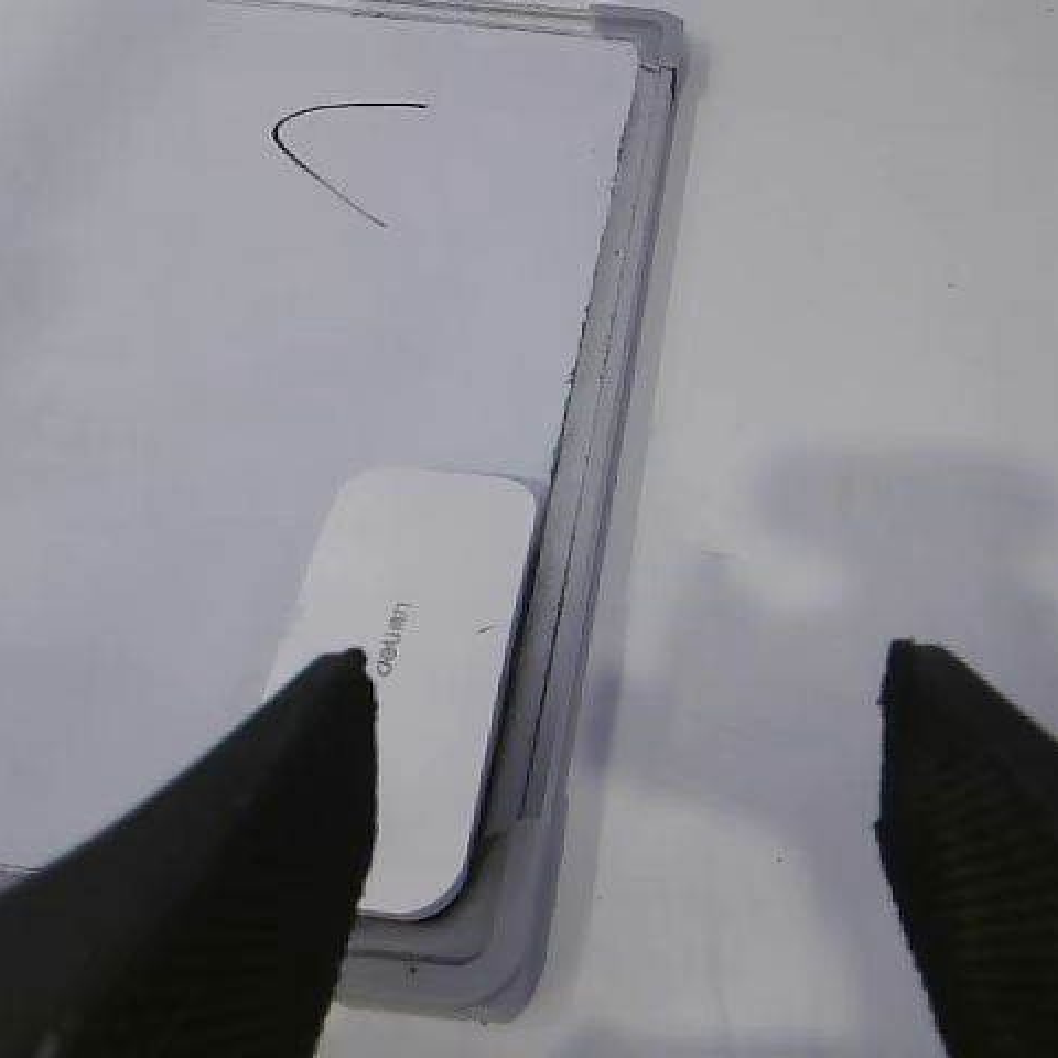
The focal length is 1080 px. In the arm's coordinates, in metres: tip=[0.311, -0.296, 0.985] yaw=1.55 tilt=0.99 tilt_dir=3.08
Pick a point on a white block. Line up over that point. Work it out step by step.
White block: pixel (422, 660)
Going straight down, the gripper lands at: (573, 982)
Offset right in the picture: about -0.043 m
Offset up in the picture: about 0.075 m
Picture right, in the arm's axes = (cos(yaw), sin(yaw)) = (cos(1.55), sin(1.55)) = (0.021, 1.000)
Picture up, in the arm's axes = (-sin(yaw), cos(yaw)) = (-1.000, 0.021)
Move = offset right * picture right + offset up * picture up = -0.043 * (0.021, 1.000) + 0.075 * (-1.000, 0.021) = (-0.076, -0.041) m
Target = tip + move = (0.311, -0.296) + (-0.076, -0.041) = (0.235, -0.337) m
Length of the move = sqrt((-0.076)^2 + (-0.041)^2) = 0.086 m
Lined up already (within 0.02 m)? 0.086 >= 0.02, so no
